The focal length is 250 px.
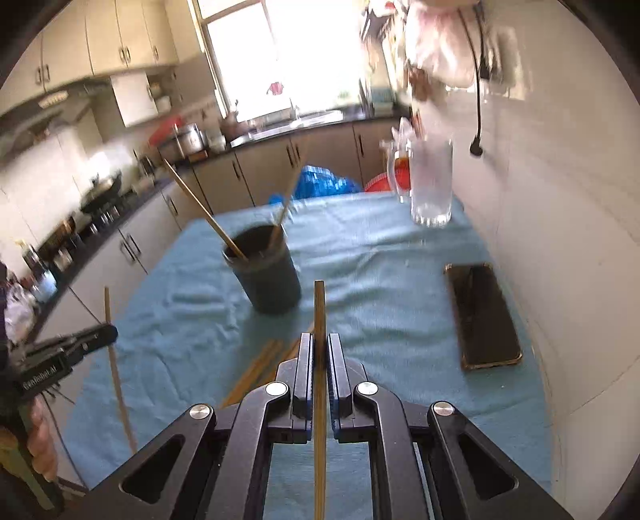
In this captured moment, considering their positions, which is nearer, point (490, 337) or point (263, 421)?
point (263, 421)

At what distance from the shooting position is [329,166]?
135.2cm

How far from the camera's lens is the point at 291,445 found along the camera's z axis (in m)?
0.201

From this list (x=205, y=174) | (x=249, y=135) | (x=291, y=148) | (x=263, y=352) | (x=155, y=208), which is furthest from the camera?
(x=249, y=135)

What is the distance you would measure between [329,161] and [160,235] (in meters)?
1.072

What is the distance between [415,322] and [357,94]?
1854mm

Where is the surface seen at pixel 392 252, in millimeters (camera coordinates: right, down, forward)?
(123, -38, 376)

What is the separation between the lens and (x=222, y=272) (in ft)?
1.440

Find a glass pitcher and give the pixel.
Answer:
(430, 184)

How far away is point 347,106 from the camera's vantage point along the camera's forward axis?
1.538 m

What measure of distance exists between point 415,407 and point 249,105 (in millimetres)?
2225

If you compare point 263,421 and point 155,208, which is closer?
point 263,421

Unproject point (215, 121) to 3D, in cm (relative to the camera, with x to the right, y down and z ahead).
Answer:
(-84.1, -130.7, 164.3)

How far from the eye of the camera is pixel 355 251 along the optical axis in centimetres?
39.7

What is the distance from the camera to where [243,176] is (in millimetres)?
1452

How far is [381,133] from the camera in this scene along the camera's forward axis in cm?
116.7

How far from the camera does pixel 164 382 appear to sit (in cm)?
27.7

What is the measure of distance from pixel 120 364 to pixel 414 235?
1.859ft
